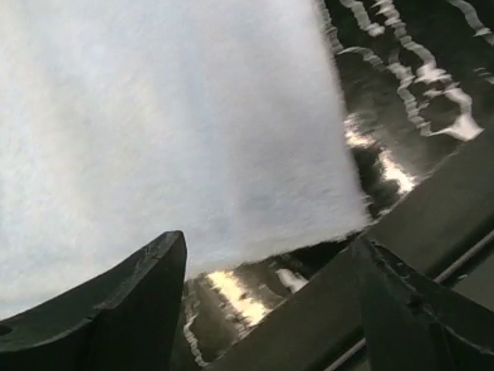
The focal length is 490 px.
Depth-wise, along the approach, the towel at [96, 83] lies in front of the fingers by 10 cm.
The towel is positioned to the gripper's left.
